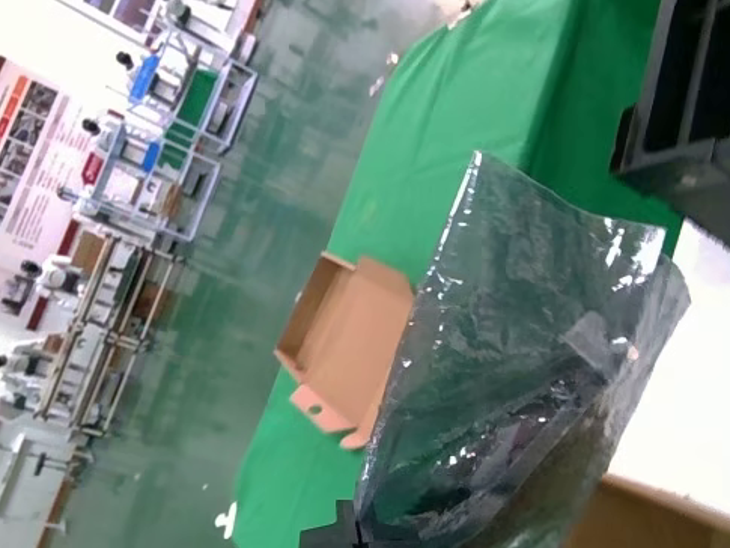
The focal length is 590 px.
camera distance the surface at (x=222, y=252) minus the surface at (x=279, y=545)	529.0 cm.
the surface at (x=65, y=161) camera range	760.1 cm.
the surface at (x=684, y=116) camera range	48.5 cm.
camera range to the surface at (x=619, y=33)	96.9 cm.
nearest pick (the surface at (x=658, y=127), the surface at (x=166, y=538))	The surface at (x=658, y=127).
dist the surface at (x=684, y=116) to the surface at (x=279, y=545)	92.3 cm.
